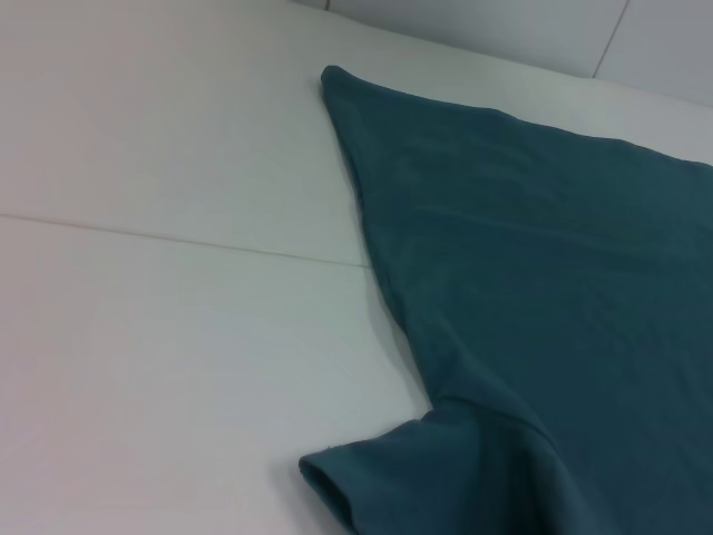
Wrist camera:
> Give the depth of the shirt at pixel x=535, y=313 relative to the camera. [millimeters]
374 millimeters
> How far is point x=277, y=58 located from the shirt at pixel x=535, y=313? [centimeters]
38.3 centimeters
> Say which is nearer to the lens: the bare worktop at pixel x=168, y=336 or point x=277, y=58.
the bare worktop at pixel x=168, y=336
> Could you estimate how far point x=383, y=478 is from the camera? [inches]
9.9 inches
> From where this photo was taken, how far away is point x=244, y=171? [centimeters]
42.6 centimeters
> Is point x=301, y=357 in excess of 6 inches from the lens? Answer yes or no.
yes
